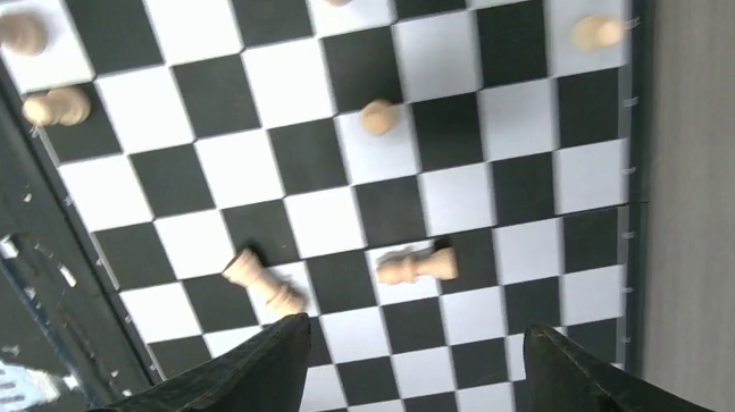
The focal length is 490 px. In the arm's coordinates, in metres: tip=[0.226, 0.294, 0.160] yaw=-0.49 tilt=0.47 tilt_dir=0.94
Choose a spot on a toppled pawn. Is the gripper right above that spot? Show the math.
Toppled pawn: at (398, 269)
Going straight down, the gripper lands at: (400, 212)
Offset right in the picture ≈ -0.001 m
Offset up in the picture ≈ -0.029 m
Picture right, in the arm's axes = (cos(yaw), sin(yaw)) = (cos(-0.49), sin(-0.49)) = (0.882, -0.471)
Picture up, in the arm's axes = (-sin(yaw), cos(yaw)) = (0.471, 0.882)
Move = offset right × picture right + offset up × picture up = -0.001 × (0.882, -0.471) + (-0.029) × (0.471, 0.882) = (-0.015, -0.025) m
Target = tip + move = (0.226, 0.294) + (-0.015, -0.025) = (0.211, 0.269) m
Length of the move = √((-0.015)² + (-0.025)²) = 0.029 m
Lined up (within 0.02 m)? 0.029 ≥ 0.02, so no
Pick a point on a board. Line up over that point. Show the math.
Board: at (220, 158)
Going straight down, the gripper lands at: (400, 212)
Offset right in the picture ≈ -0.089 m
Offset up in the picture ≈ 0.029 m
Picture right, in the arm's axes = (cos(yaw), sin(yaw)) = (cos(-0.49), sin(-0.49)) = (0.882, -0.471)
Picture up, in the arm's axes = (-sin(yaw), cos(yaw)) = (0.471, 0.882)
Move = offset right × picture right + offset up × picture up = -0.089 × (0.882, -0.471) + 0.029 × (0.471, 0.882) = (-0.065, 0.067) m
Target = tip + move = (0.226, 0.294) + (-0.065, 0.067) = (0.161, 0.361) m
Length of the move = √((-0.065)² + 0.067²) = 0.093 m
Lined up already (within 0.02 m)? 0.093 ≥ 0.02, so no
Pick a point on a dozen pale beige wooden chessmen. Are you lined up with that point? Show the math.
Dozen pale beige wooden chessmen: at (244, 271)
Going straight down, the gripper lands at: (400, 212)
Offset right in the picture ≈ -0.082 m
Offset up in the picture ≈ -0.028 m
Picture right, in the arm's axes = (cos(yaw), sin(yaw)) = (cos(-0.49), sin(-0.49)) = (0.882, -0.471)
Picture up, in the arm's axes = (-sin(yaw), cos(yaw)) = (0.471, 0.882)
Move = offset right × picture right + offset up × picture up = -0.082 × (0.882, -0.471) + (-0.028) × (0.471, 0.882) = (-0.086, 0.014) m
Target = tip + move = (0.226, 0.294) + (-0.086, 0.014) = (0.140, 0.308) m
Length of the move = √((-0.086)² + 0.014²) = 0.087 m
Lined up (within 0.02 m)? 0.087 ≥ 0.02, so no
